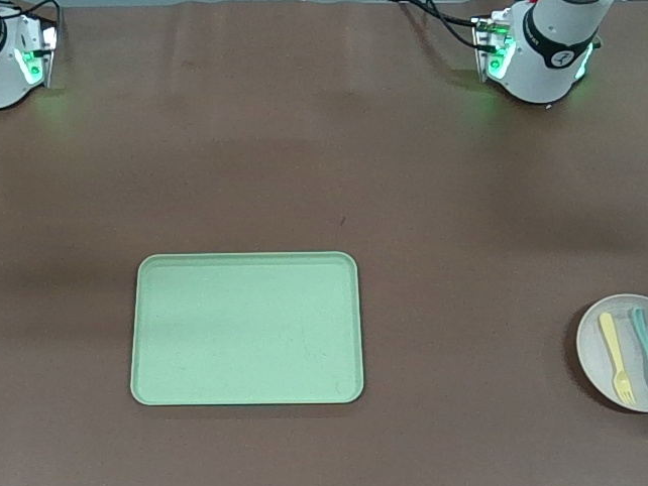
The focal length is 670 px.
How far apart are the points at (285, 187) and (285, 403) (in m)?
0.41
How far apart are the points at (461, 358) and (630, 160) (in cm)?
51.6
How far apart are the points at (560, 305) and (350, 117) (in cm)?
51.8
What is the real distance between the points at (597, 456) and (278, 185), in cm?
70.4
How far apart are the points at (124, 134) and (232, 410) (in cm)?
58.2
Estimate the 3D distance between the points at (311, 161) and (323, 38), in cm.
28.7
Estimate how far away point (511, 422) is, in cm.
106.9
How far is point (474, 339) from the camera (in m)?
1.12
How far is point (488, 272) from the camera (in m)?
1.16
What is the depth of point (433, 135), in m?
1.27
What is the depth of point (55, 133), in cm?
128.6
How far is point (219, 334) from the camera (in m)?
1.13
